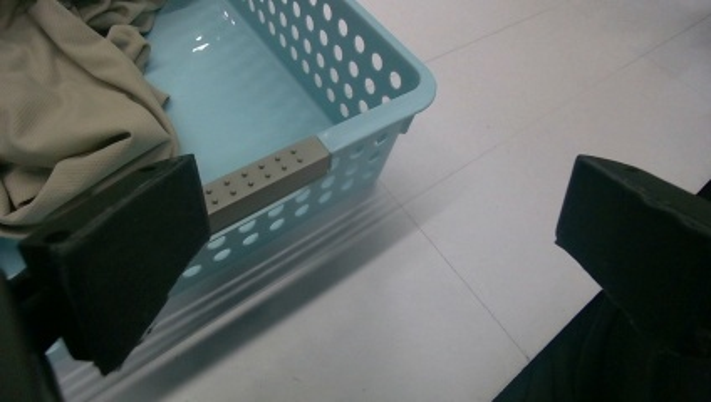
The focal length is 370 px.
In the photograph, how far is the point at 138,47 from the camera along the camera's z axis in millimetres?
234

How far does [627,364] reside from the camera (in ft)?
0.618

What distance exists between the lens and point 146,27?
0.861 feet

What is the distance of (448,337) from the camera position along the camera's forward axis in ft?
0.619

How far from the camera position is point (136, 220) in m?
0.066

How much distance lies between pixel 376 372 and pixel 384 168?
0.121 meters

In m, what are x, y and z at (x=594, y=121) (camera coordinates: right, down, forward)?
(0.189, -0.063, 0.285)

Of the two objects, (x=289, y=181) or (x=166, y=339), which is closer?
(x=289, y=181)

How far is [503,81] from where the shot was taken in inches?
11.59

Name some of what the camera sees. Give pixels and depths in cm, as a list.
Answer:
- cloth [67,108]: 18.6 cm
- grey studded strip [269,176]: 12.4 cm

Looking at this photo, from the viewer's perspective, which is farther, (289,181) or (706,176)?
(706,176)

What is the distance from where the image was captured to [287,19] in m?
0.235

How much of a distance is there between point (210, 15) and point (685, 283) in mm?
324

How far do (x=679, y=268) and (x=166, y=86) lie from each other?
272 millimetres

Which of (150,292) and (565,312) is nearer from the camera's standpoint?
(150,292)

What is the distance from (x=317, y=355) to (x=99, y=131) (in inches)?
5.72

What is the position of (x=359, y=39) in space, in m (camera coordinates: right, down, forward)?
(0.002, -0.083, 0.187)

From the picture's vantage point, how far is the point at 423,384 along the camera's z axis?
0.579 feet
